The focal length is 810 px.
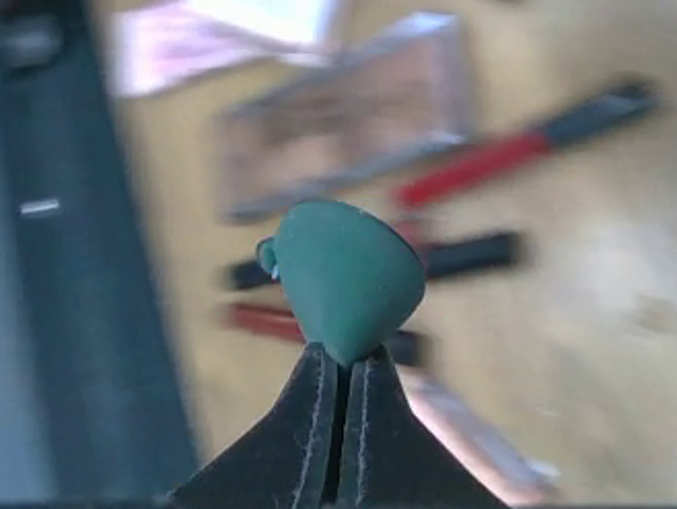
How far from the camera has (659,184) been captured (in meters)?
0.251

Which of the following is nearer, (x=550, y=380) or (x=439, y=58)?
(x=550, y=380)

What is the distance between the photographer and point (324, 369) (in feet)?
0.417

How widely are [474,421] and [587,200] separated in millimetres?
87

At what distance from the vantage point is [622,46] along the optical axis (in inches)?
10.30

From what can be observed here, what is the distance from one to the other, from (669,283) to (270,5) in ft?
0.652

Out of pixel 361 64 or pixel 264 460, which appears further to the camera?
pixel 361 64

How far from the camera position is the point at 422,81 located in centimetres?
30.4

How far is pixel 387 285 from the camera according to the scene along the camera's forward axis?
5.22 inches

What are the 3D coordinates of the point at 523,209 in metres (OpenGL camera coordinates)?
(0.065, 0.016, -0.281)

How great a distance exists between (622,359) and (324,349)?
15.4 cm

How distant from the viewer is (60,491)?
1.484ft

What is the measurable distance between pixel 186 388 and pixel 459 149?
7.26 inches

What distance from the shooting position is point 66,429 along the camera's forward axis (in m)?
0.452

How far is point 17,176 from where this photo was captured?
50.6cm

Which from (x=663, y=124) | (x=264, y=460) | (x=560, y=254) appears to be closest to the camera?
(x=264, y=460)

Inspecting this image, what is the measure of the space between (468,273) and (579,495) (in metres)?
0.084

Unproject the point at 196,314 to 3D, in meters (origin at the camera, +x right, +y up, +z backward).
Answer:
(-0.067, -0.029, -0.391)

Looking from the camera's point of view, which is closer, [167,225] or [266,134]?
[266,134]

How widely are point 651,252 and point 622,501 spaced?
0.262 ft

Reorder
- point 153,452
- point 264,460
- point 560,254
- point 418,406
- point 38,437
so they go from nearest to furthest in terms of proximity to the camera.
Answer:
point 264,460 < point 560,254 < point 418,406 < point 153,452 < point 38,437

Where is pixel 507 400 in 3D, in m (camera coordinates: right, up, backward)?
(0.059, -0.051, -0.280)

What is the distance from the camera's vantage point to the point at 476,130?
29.4 cm
